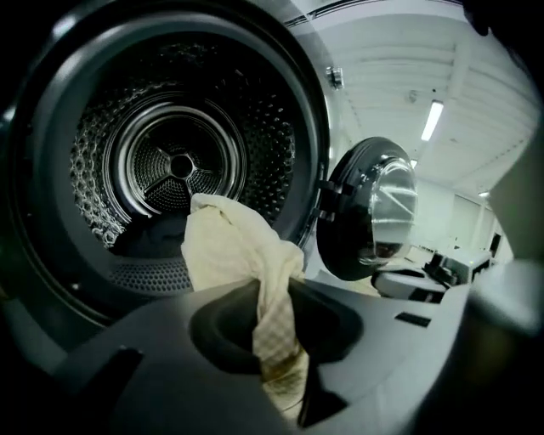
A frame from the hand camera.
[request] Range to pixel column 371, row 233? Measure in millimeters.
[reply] 249 millimeters
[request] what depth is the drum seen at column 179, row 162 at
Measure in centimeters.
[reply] 42.6 centimeters
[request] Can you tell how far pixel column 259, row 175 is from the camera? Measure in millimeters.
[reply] 541 millimeters
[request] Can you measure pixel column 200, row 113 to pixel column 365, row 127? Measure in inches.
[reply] 152.4 inches
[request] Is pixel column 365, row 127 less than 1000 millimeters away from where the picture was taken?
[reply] no
